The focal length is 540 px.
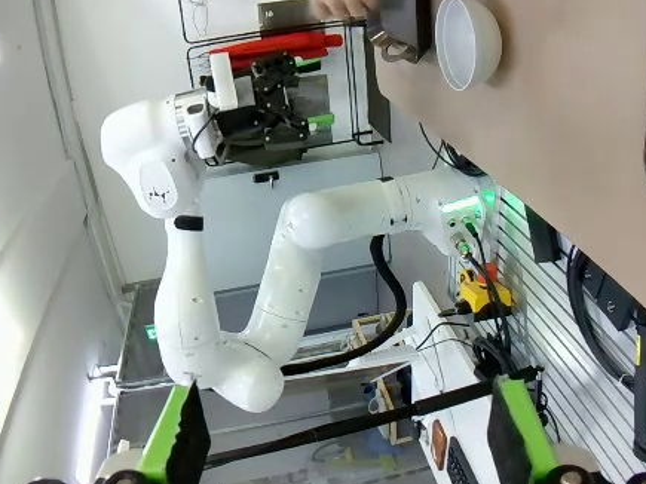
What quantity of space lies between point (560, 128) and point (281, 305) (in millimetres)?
582

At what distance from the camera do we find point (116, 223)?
4.422 metres

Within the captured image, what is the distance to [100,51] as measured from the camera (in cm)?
393.3

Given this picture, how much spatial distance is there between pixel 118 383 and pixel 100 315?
25.78 inches

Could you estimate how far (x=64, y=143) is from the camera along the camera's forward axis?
3.828 m

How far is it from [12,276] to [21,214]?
453 millimetres

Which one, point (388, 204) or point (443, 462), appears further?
point (443, 462)

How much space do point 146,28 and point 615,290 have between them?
4164 mm

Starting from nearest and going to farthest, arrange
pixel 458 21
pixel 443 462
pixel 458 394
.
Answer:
pixel 458 21 < pixel 458 394 < pixel 443 462

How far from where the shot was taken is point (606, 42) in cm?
38.2

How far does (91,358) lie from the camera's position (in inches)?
139.10

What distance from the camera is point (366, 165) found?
4696mm

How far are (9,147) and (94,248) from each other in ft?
4.461

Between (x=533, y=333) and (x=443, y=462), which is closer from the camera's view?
(x=533, y=333)

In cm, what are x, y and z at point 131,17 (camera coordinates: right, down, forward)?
(-154.3, -179.8, 388.6)

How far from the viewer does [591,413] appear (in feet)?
2.422

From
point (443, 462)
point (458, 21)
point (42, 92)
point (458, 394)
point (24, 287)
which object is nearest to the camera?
point (458, 21)

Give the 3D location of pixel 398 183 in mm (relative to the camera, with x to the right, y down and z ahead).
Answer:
(145, -113, 1026)

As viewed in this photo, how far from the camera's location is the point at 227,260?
4.797 metres

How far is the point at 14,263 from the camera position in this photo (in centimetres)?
274.3

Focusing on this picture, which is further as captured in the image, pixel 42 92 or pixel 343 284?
pixel 343 284

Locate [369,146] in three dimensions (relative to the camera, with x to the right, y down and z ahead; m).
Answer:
(0.413, -0.865, 4.803)

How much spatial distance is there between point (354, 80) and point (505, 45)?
437.5 centimetres
